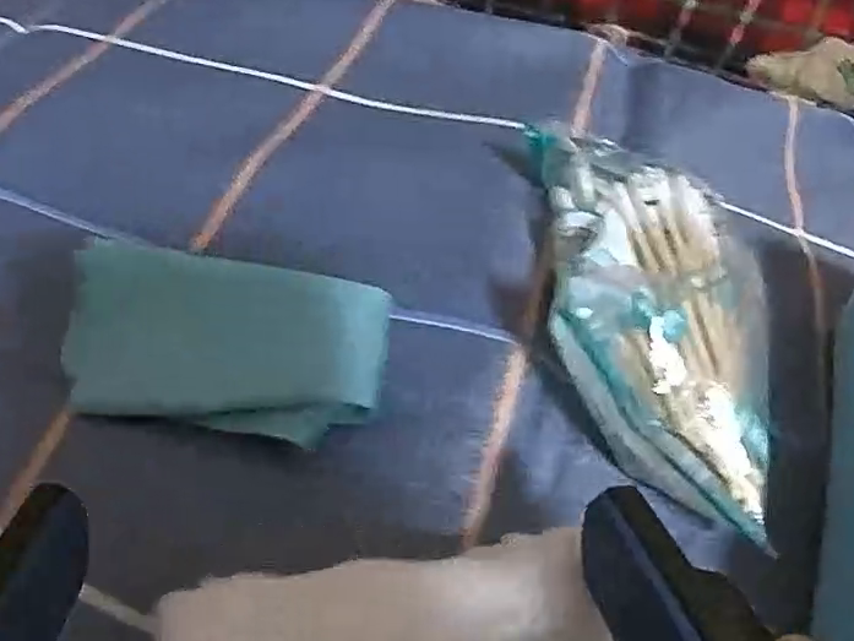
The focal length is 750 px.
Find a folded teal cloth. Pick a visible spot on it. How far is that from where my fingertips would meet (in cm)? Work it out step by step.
Where the fingertips would meet: at (338, 500), depth ≈ 12.9 cm
Folded teal cloth: at (221, 351), depth ≈ 16.2 cm
Forward = object depth − fingertip depth = 16.2 − 12.9 = 3.3 cm
Right of the fingertips ≈ -2.5 cm
Down from the fingertips ≈ -2.4 cm
Distance = √(forward² + right² + down²) = √(3.3² + (-2.5)² + (-2.4)²) = 4.8 cm
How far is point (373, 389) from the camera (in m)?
0.16
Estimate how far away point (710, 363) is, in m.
0.14
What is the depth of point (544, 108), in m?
0.26
